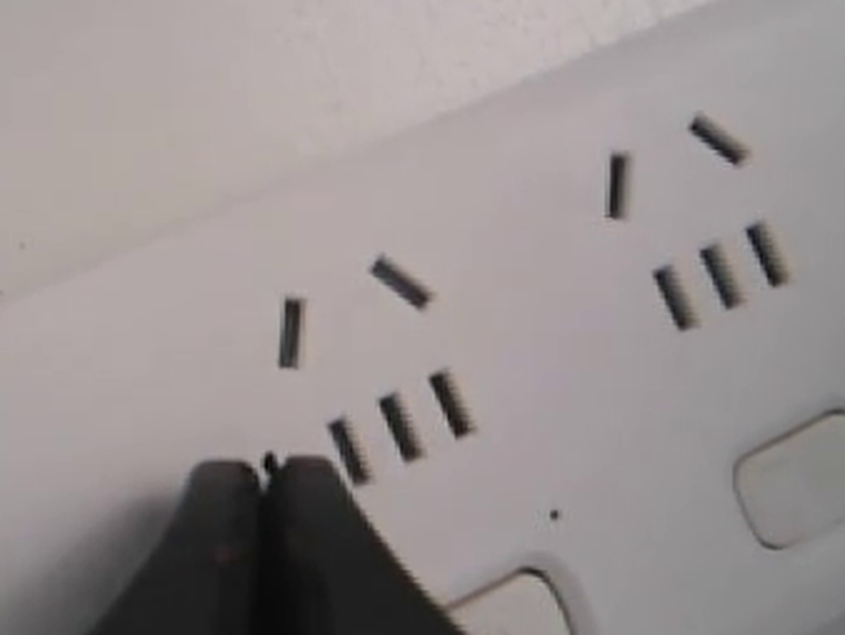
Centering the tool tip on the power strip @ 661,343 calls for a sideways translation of 5 cm right.
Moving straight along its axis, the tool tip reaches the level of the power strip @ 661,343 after 3 cm.
